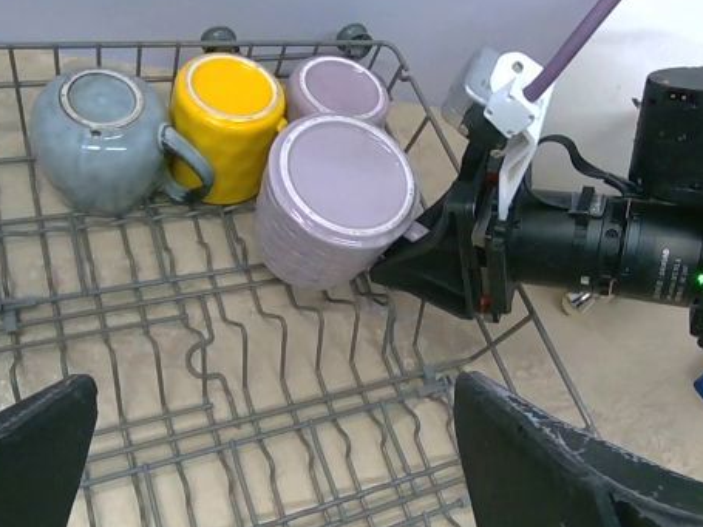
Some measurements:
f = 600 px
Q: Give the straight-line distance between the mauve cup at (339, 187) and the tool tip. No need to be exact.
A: about 255 mm
